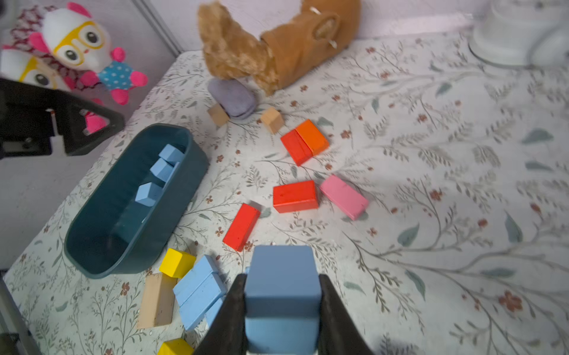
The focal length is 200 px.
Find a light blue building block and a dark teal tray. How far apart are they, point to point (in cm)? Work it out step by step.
Light blue building block: pixel (149, 193), depth ~ 36.0 cm
Dark teal tray: pixel (119, 233), depth ~ 37.9 cm
Offset in the image plane ~ 10.1 cm
Depth offset = 37.9 - 36.0 = 1.9 cm
Distance = sqrt(offset in the image plane**2 + depth offset**2) = sqrt(10.1**2 + 1.9**2) = 10.3 cm
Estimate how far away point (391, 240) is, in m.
0.236
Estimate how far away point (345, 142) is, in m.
0.316
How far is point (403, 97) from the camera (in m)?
0.319
